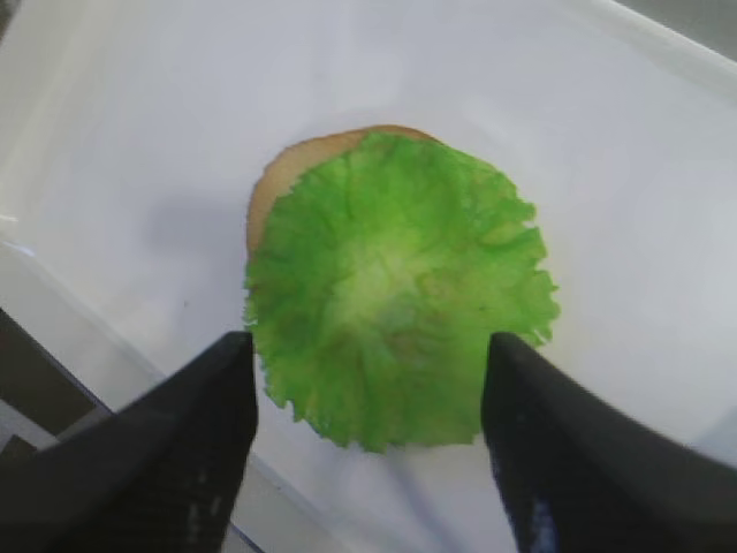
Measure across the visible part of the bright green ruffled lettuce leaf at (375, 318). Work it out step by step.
Physical size: about 11.7 cm
Opposite edges: (300, 418), (490, 166)
Apparent size = sqrt((490 - 300)^2 + (418 - 166)^2) = 316 px
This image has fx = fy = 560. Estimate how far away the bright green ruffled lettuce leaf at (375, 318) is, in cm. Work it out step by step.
Depth = focal length * physical size / apparent size = 560 * 11.7 / 316 = 20.7 cm
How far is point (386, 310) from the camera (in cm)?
20.9
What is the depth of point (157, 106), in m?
0.262
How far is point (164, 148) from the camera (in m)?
0.261
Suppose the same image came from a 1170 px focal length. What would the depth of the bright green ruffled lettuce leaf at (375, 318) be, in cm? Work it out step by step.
Depth = focal length * physical size / apparent size = 1170 * 11.7 / 316 = 43.3 cm
